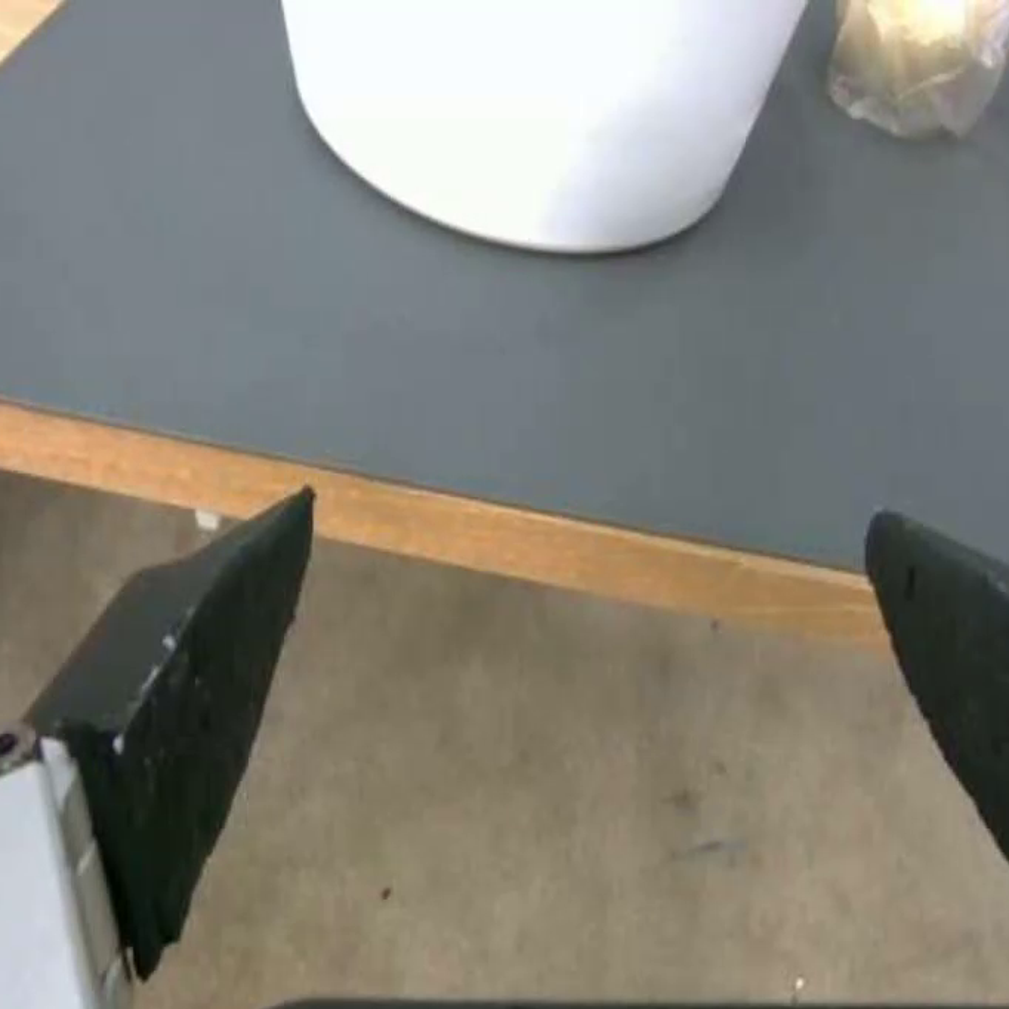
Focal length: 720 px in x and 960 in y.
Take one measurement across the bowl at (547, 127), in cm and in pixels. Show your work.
Physical span ≈ 16.2 cm
Edge pixels: (314, 127), (752, 127)
Span in the image = 752 − 314 = 438 px
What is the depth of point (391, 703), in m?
0.975
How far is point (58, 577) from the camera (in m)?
0.965
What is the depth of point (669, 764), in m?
0.999
